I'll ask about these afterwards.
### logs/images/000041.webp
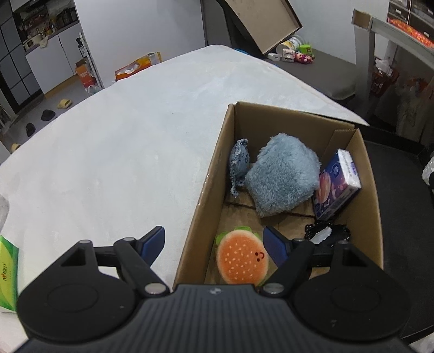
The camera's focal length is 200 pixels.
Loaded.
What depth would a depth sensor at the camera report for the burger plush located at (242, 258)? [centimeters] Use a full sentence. Seen from the camera, the burger plush located at (242, 258) lies at a depth of 15.9 cm.
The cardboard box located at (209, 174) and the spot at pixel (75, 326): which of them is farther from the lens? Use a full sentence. Given the cardboard box located at (209, 174) and the spot at pixel (75, 326), the farther one from the lens is the cardboard box located at (209, 174).
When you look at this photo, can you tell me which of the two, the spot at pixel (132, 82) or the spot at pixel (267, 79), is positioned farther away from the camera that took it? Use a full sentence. Looking at the spot at pixel (132, 82) and the spot at pixel (267, 79), the one further back is the spot at pixel (132, 82).
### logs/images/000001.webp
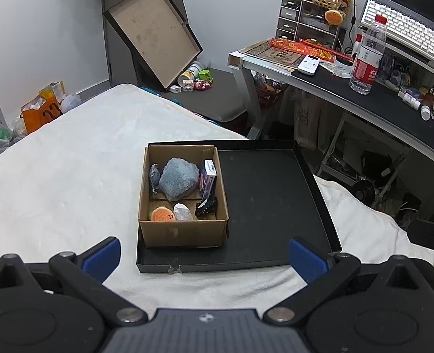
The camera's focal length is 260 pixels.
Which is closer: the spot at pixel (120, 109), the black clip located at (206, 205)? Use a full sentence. Comparing the spot at pixel (120, 109) and the black clip located at (206, 205), the smaller distance from the camera belongs to the black clip located at (206, 205).
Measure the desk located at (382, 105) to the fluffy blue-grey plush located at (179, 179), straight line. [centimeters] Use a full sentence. The desk located at (382, 105) and the fluffy blue-grey plush located at (179, 179) are 50.1 cm apart.
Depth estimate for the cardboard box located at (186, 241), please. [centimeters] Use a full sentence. The cardboard box located at (186, 241) is at a depth of 42.5 cm.
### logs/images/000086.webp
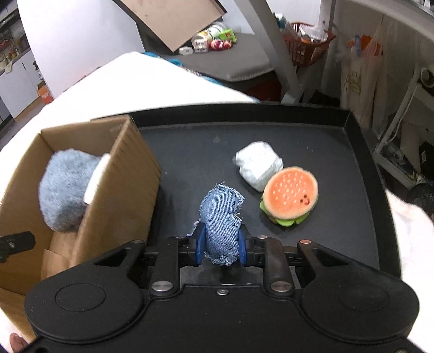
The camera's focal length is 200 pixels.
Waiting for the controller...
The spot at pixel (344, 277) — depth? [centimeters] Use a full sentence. The spot at pixel (344, 277) is at a depth of 5.4 cm.
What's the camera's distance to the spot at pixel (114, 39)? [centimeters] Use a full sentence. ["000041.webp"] The photo places the spot at pixel (114, 39) at a depth of 94.1 cm.
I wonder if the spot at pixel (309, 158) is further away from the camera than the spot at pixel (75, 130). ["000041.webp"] No.
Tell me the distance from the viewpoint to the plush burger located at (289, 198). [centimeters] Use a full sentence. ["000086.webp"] The plush burger located at (289, 198) lies at roughly 16.1 cm from the camera.
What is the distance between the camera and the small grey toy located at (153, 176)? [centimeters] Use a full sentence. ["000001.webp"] The camera depth at the small grey toy located at (153, 176) is 49.6 cm.
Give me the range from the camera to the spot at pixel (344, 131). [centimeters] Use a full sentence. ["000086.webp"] From the lens, the spot at pixel (344, 131) is about 23.2 cm away.
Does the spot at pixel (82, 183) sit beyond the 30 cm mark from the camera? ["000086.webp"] No.
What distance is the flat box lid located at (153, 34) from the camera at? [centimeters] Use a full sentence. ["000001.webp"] The photo places the flat box lid located at (153, 34) at a depth of 86.4 cm.
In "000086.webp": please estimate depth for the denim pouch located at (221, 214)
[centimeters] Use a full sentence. Along the camera's viewing axis, the denim pouch located at (221, 214) is 12.6 cm out.
